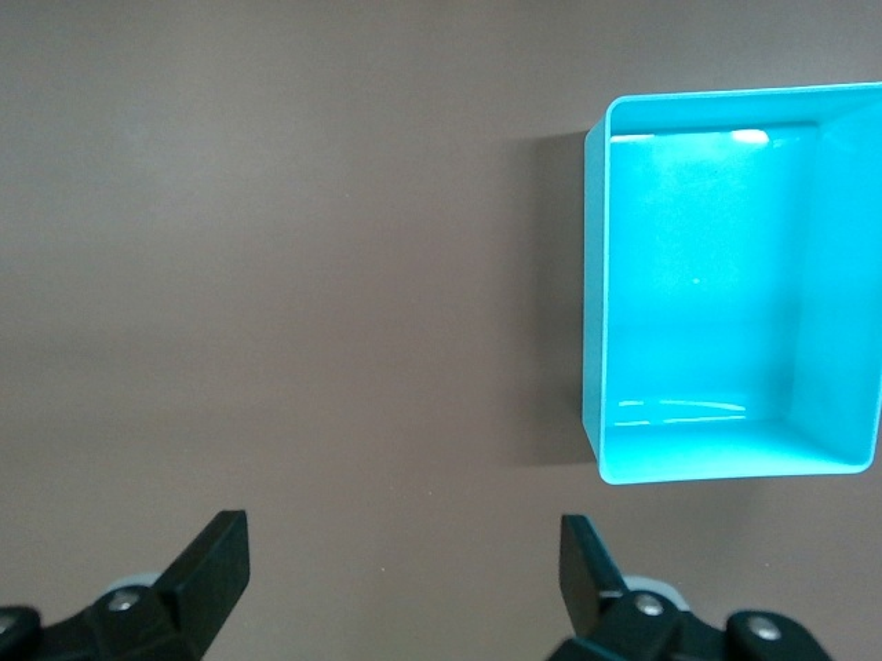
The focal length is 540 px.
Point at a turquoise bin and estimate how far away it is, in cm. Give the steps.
Position in the image: (596, 302)
Edge pixels: (731, 91), (731, 477)
Size in the image = 477 - 91 = 386 px
Physical size ≈ 31.8 cm
Depth = focal length * physical size / size in the image = 540 * 31.8 / 386 = 44.5 cm
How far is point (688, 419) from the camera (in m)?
0.558
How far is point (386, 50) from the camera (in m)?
0.483
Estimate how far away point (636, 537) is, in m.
0.590
